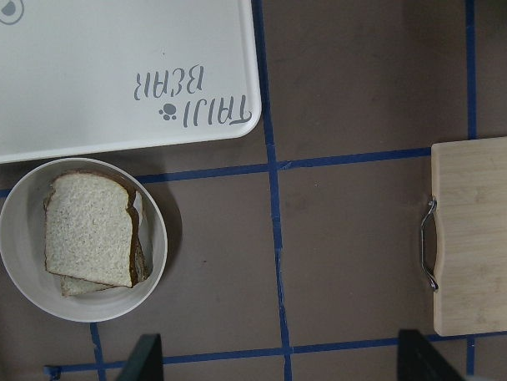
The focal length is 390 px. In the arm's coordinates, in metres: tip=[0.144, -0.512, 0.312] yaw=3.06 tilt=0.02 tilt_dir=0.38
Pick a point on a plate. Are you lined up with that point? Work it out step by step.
Plate: at (22, 223)
Where the gripper would land: (264, 221)
Gap right in the picture ~ -0.294 m
Gap up in the picture ~ 0.005 m
Picture right, in the arm's axes = (cos(yaw), sin(yaw)) = (cos(3.06), sin(3.06)) = (-0.997, 0.082)
Picture up, in the arm's axes = (-sin(yaw), cos(yaw)) = (-0.082, -0.997)
Move = gap right * picture right + gap up * picture up = -0.294 * (-0.997, 0.082) + 0.005 * (-0.082, -0.997) = (0.293, -0.029) m
New position = tip + move = (0.144, -0.512) + (0.293, -0.029) = (0.437, -0.541) m
Distance to move = sqrt(0.293**2 + (-0.029)**2) = 0.294 m
Lined up (within 0.02 m)? 0.294 >= 0.02, so no
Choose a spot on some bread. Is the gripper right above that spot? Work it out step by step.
Bread: at (92, 226)
Where the gripper would land: (264, 221)
Gap right in the picture ~ -0.194 m
Gap up in the picture ~ 0.005 m
Picture right, in the arm's axes = (cos(yaw), sin(yaw)) = (cos(3.06), sin(3.06)) = (-0.997, 0.082)
Picture up, in the arm's axes = (-sin(yaw), cos(yaw)) = (-0.082, -0.997)
Move = gap right * picture right + gap up * picture up = -0.194 * (-0.997, 0.082) + 0.005 * (-0.082, -0.997) = (0.193, -0.021) m
New position = tip + move = (0.144, -0.512) + (0.193, -0.021) = (0.337, -0.533) m
Distance to move = sqrt(0.193**2 + (-0.021)**2) = 0.194 m
Lined up (within 0.02 m)? 0.194 >= 0.02, so no
